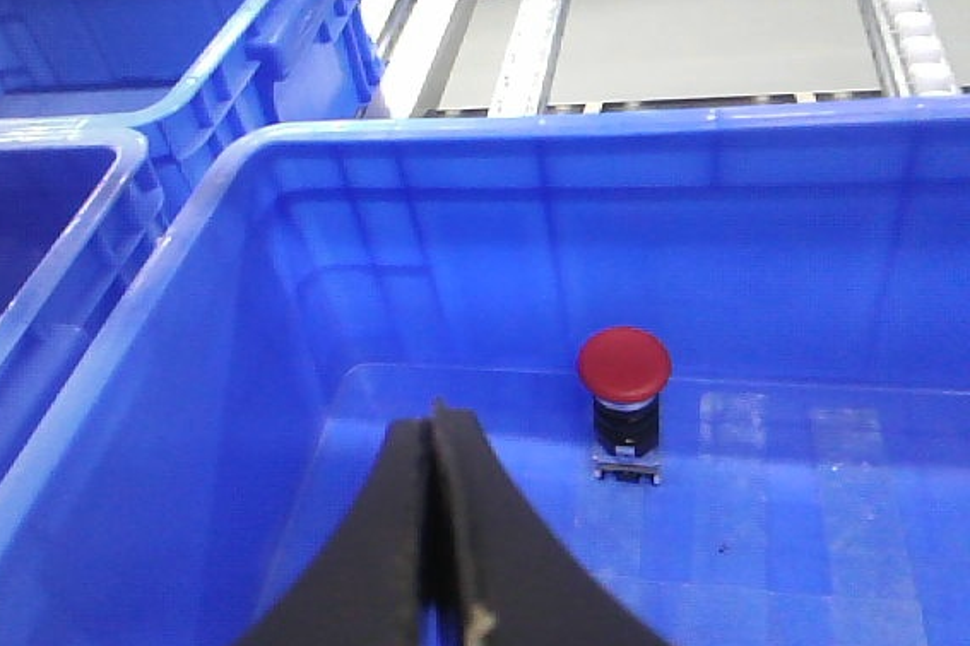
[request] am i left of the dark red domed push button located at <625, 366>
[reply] Yes
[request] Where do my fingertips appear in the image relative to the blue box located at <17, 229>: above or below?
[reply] Below
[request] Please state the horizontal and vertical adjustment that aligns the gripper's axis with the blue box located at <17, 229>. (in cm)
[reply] 23.1cm to the left; 8.7cm down
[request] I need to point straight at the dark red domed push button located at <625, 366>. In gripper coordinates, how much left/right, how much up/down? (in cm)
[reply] 8.3cm to the right; 10.1cm down
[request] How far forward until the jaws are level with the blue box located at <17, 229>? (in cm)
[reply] 35.3cm
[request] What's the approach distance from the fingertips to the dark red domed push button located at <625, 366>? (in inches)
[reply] 8.7in
